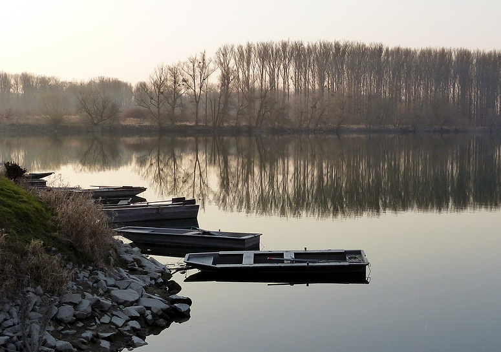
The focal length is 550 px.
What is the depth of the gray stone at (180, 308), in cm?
875.0
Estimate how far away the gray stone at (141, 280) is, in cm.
929.7
